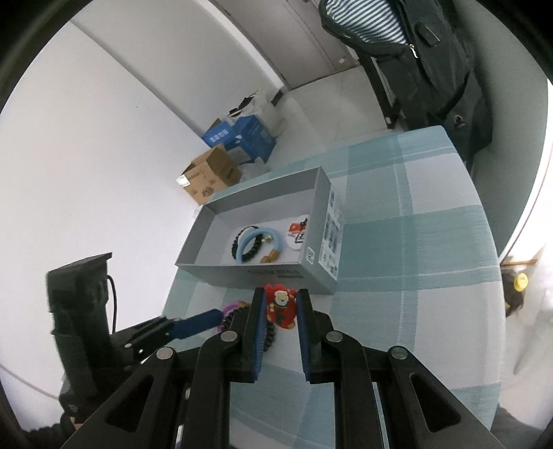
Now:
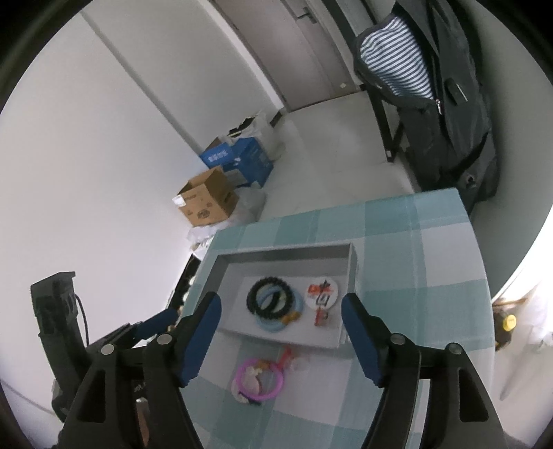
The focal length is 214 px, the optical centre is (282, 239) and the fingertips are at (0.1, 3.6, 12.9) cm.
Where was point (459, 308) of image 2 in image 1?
[454, 234]
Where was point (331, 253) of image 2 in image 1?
[305, 183]
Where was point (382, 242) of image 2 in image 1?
[365, 178]
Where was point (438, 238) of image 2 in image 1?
[423, 169]
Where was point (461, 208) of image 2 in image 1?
[448, 142]
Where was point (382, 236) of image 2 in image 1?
[365, 173]
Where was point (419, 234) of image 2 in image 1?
[403, 167]
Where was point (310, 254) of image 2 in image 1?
[287, 187]
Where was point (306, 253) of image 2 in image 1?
[283, 187]
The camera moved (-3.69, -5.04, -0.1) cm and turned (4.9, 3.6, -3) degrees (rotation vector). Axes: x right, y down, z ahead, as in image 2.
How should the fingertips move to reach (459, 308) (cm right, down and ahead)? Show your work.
In image 1: (454, 234)
Lens distortion: too large to triangulate
Depth ≈ 14.3 cm
Right of the camera ≈ 17.0 cm
Down from the camera ≈ 6.6 cm
Offset = (right, down, depth) − fingertips = (17.0, 6.6, 14.3) − (0.1, 3.6, 12.9) = (16.9, 3.0, 1.4) cm
Between the fingers? no
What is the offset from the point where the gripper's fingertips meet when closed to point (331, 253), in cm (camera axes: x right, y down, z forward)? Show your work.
In image 1: (305, 183)
Lens distortion: small
Corrected for the turn = (305, 183) rotated by (-4.9, -3.6, 3) degrees = (294, 203)
Parallax in y = 203 − 253 = -50 px
Pixels from centre = 203 − 239 = -36 px
Depth = (focal length × move down − pixels from centre × move ahead) / parallax = (214 × (-5.04) − (-36) × (-0.1)) / (-50) = (-1078.56 − 3.6) / (-50) = -1082.16 / (-50) = 21.6 cm
Right of the camera ≈ 5.1 cm
Down from the camera ≈ 1.5 cm
Offset = (right, down, depth) − fingertips = (5.1, 1.5, 21.6) − (0.1, 3.6, 12.9) = (5.0, -2.1, 8.7) cm
Between the fingers? no
